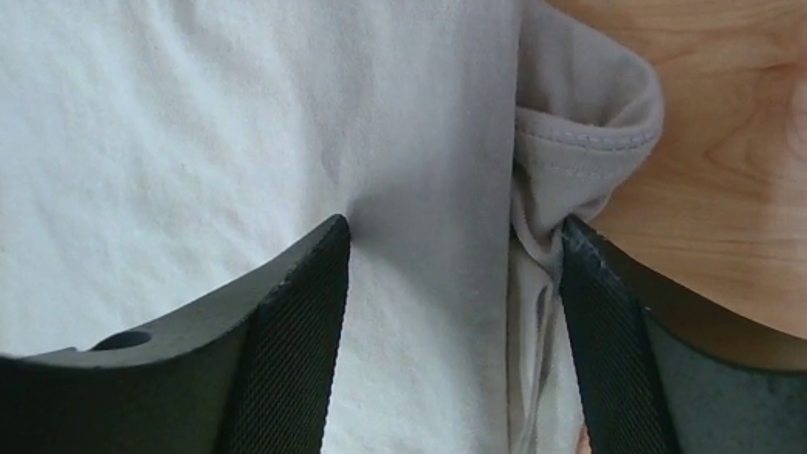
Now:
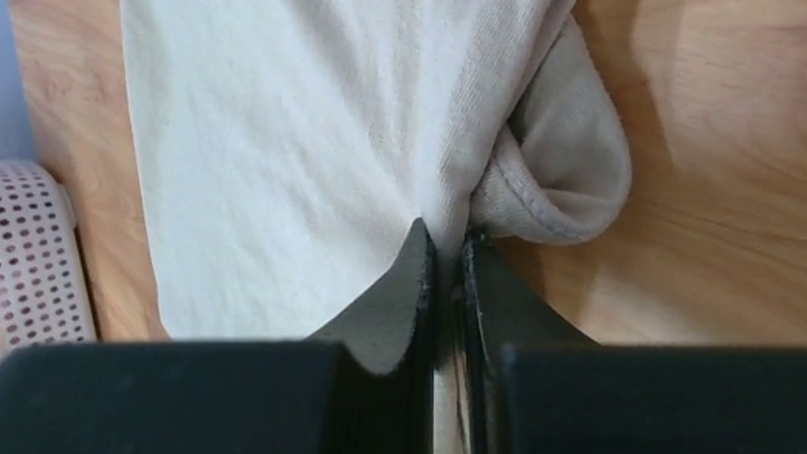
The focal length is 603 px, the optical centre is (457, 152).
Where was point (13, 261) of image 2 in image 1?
out of view
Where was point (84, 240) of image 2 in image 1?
out of view
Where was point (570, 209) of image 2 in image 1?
moved
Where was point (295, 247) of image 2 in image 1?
hidden
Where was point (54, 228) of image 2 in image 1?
out of view
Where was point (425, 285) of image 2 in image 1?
on the gripper
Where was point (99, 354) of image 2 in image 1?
on the gripper
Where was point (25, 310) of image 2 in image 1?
out of view
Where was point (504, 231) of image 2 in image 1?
moved
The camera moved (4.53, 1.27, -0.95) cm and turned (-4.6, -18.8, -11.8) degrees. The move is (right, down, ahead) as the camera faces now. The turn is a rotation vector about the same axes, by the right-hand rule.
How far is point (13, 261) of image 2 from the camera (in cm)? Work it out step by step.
In image 1: out of view, so can't triangulate
Depth ≈ 51.6 cm
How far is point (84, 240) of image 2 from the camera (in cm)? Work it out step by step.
In image 1: out of view, so can't triangulate
Depth ≈ 55.4 cm
